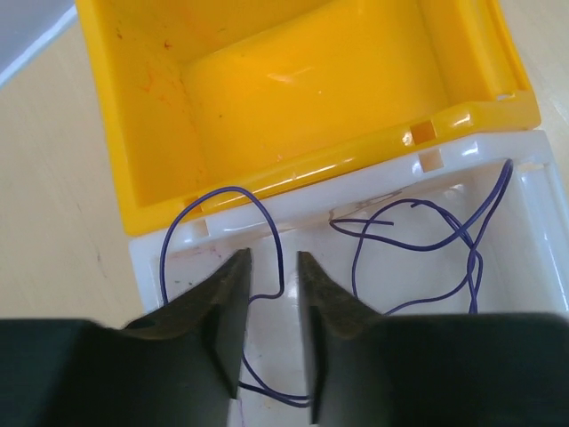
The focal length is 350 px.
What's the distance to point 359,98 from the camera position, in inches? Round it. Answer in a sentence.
Point 359,98 lies at roughly 8 in from the camera.
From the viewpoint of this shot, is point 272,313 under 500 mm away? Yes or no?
yes
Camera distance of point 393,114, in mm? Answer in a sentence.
Along the camera's viewing axis, point 393,114 is 191 mm out.
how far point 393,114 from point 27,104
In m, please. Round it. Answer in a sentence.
The straight-line distance between point 393,114 and point 27,104 is 0.27 m.
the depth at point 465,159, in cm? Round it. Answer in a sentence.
The range from the camera to point 465,159 is 12 cm.
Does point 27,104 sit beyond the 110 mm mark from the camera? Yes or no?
yes
